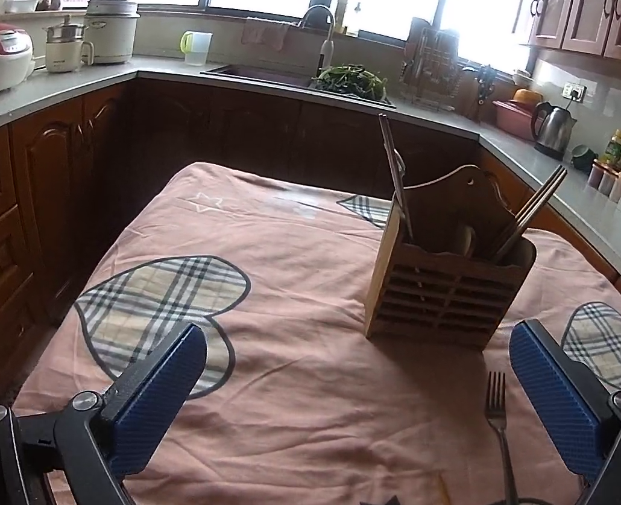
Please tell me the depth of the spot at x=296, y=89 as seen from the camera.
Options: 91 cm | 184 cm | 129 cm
129 cm
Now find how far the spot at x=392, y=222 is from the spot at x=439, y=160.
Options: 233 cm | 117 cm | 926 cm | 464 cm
117 cm
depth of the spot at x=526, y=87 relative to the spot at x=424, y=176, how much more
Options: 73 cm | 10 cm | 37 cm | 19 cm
37 cm
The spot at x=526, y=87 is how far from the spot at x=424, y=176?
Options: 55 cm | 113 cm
113 cm
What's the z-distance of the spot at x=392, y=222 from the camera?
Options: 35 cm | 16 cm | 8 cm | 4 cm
35 cm
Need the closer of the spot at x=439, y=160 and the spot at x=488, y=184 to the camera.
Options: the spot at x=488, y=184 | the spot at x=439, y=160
the spot at x=488, y=184
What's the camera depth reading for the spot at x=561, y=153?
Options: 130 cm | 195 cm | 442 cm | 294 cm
130 cm
